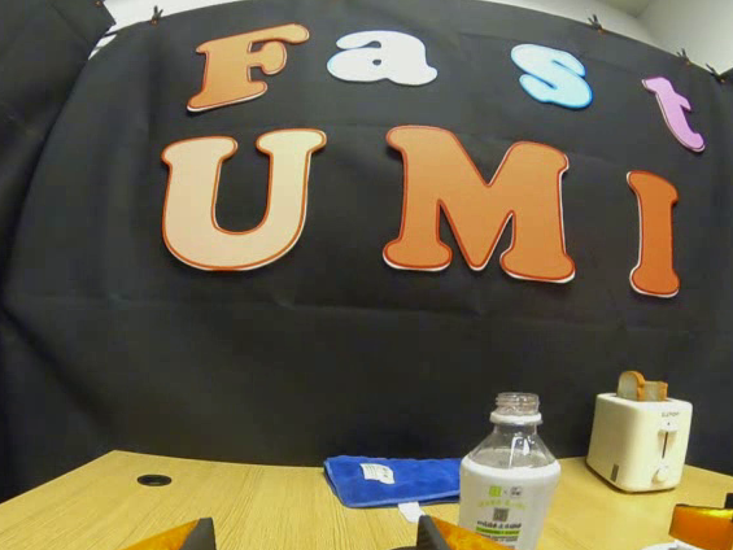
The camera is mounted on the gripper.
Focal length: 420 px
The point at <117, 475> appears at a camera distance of 47.8 centimeters.
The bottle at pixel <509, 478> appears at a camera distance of 21.5 centimeters.
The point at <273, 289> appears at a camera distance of 67.4 centimeters.
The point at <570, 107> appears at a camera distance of 79.5 centimeters.
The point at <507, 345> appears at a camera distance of 69.3 centimeters.
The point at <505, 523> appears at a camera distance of 20.9 centimeters.
